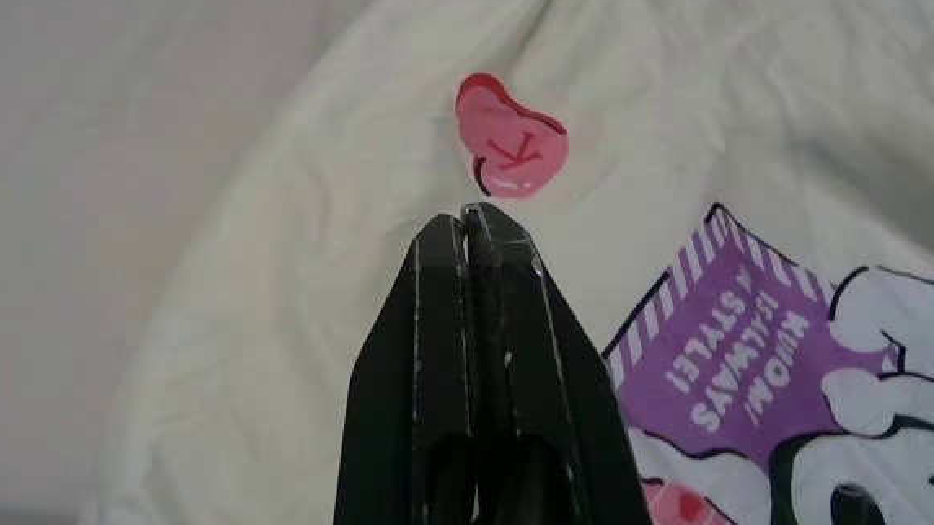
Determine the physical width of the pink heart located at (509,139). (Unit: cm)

Probably around 5.6 cm.

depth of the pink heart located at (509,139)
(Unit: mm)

Around 328 mm.

